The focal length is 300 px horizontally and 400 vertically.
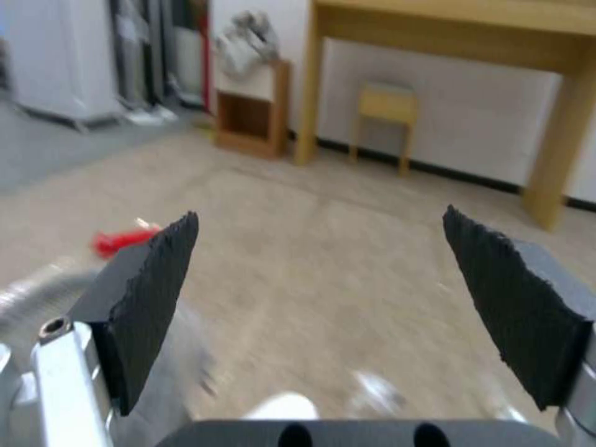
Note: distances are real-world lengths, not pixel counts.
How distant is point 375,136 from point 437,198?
0.56 meters

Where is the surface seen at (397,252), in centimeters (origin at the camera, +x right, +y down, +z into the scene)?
(38.1, 8.3, 119.0)

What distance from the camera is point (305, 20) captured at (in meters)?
2.07

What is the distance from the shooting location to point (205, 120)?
7.234 feet

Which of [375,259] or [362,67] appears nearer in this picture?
[375,259]

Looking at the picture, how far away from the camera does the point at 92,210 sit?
115.8 cm

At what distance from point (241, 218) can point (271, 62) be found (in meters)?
0.81

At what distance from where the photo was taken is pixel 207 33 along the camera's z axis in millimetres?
2419

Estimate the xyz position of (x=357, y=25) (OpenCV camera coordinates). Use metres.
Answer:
(0.345, -0.887, 1.796)

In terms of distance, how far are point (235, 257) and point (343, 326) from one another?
413 millimetres

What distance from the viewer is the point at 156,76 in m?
2.40

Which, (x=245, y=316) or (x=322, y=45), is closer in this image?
(x=245, y=316)

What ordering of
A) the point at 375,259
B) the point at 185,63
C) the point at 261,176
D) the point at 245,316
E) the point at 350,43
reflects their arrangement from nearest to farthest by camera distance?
the point at 245,316 → the point at 375,259 → the point at 261,176 → the point at 350,43 → the point at 185,63

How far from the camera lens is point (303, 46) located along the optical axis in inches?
83.13

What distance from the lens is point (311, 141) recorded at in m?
2.03

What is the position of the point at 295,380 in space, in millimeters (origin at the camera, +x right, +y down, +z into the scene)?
(-9, 268, 696)

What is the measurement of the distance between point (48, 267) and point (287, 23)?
1.80 meters

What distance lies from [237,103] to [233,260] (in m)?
1.26

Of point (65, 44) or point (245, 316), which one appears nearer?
point (245, 316)

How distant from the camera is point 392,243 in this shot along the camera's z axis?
123.8 cm

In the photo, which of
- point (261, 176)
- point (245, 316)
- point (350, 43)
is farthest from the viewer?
point (350, 43)

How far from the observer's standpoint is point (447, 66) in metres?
1.86

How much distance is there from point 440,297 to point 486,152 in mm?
1275
